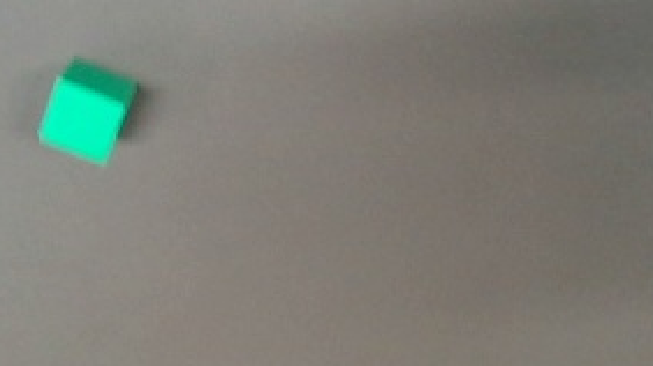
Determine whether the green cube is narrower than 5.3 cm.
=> yes
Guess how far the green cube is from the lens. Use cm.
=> 43.4
